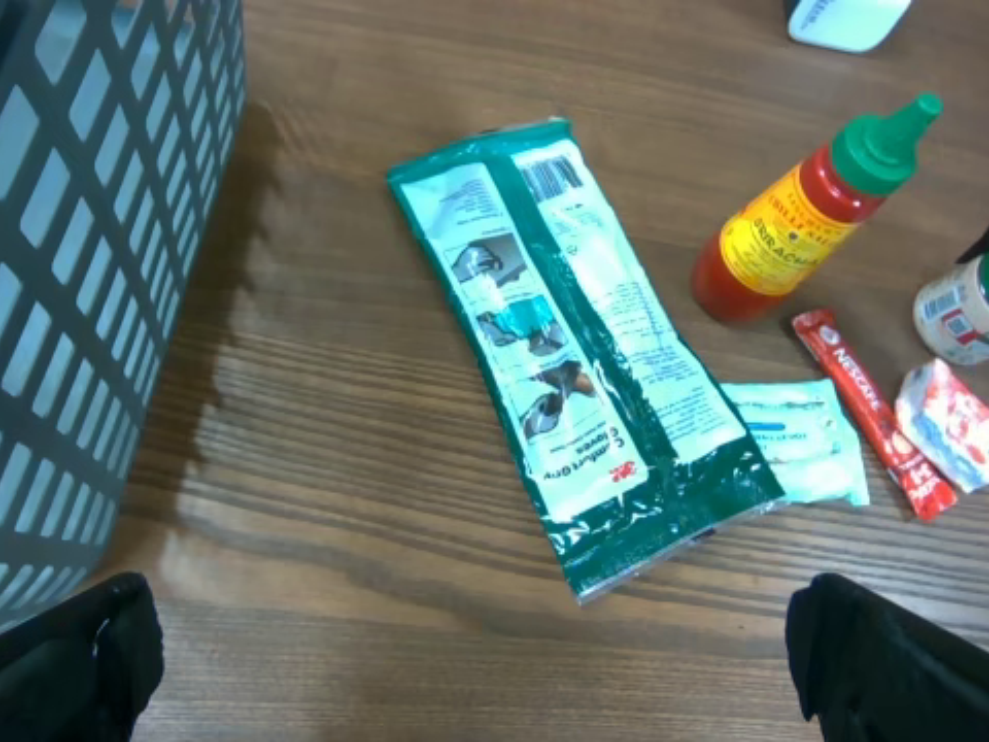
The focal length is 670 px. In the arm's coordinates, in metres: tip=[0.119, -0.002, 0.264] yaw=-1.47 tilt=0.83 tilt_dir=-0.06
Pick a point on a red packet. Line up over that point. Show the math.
Red packet: at (928, 491)
Going straight down, the gripper lands at: (390, 619)
Gap right in the picture: about 0.340 m
Gap up in the picture: about 0.079 m
Picture right, in the arm's axes = (cos(yaw), sin(yaw)) = (cos(-1.47), sin(-1.47)) = (0.101, -0.995)
Picture up, in the arm's axes = (-sin(yaw), cos(yaw)) = (0.995, 0.101)
Move = gap right * picture right + gap up * picture up = 0.340 * (0.101, -0.995) + 0.079 * (0.995, 0.101) = (0.113, -0.330) m
New position = tip + move = (0.119, -0.002) + (0.113, -0.330) = (0.232, -0.332) m
Length of the move = sqrt(0.113^2 + (-0.330)^2) = 0.349 m
Lined up before the move (within 0.02 m)? 0.349 >= 0.02, so no
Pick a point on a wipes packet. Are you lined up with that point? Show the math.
Wipes packet: at (639, 462)
Going straight down, the gripper lands at: (390, 619)
Gap right in the picture: about 0.133 m
Gap up in the picture: about 0.084 m
Picture right, in the arm's axes = (cos(yaw), sin(yaw)) = (cos(-1.47), sin(-1.47)) = (0.101, -0.995)
Picture up, in the arm's axes = (-sin(yaw), cos(yaw)) = (0.995, 0.101)
Move = gap right * picture right + gap up * picture up = 0.133 * (0.101, -0.995) + 0.084 * (0.995, 0.101) = (0.097, -0.124) m
New position = tip + move = (0.119, -0.002) + (0.097, -0.124) = (0.216, -0.126) m
Length of the move = sqrt(0.097^2 + (-0.124)^2) = 0.157 m
Lined up (within 0.02 m)? 0.157 >= 0.02, so no
